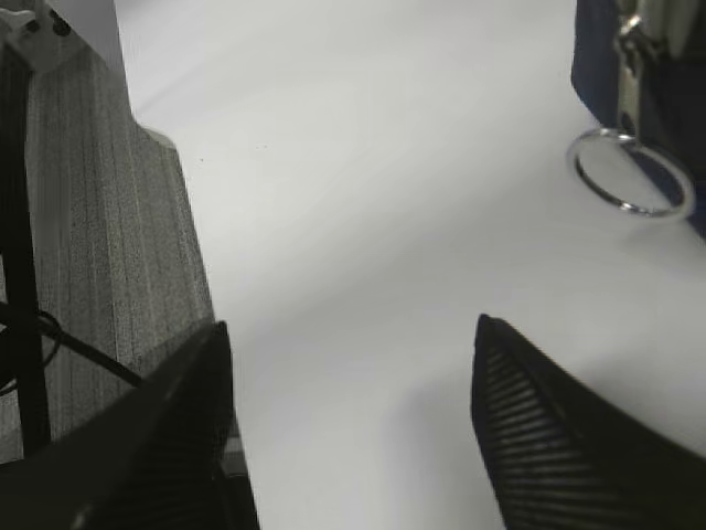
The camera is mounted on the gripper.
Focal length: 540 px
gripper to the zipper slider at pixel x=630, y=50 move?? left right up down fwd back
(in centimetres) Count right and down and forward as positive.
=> (5.9, -6.3, 2.0)
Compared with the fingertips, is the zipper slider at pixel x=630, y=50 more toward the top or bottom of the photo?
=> top
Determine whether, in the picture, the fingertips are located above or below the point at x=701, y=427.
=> above
